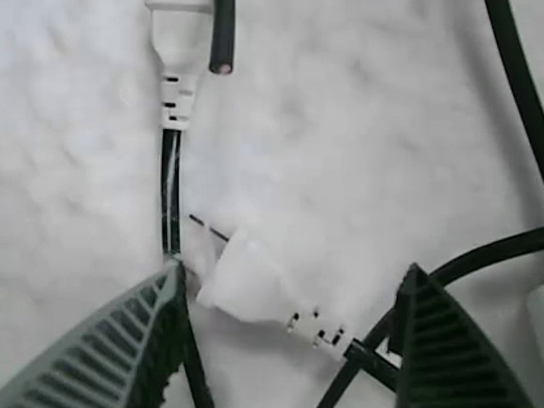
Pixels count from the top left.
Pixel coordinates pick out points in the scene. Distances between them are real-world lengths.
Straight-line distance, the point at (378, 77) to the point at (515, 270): 5.7 centimetres.
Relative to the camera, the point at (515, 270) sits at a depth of 14.5 centimetres.
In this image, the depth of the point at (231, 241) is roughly 15.2 centimetres.
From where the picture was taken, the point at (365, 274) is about 15.3 centimetres away.
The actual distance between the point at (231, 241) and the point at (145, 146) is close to 4.0 centimetres.
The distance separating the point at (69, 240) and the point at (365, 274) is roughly 8.6 centimetres.
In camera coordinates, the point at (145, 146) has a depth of 16.8 centimetres.
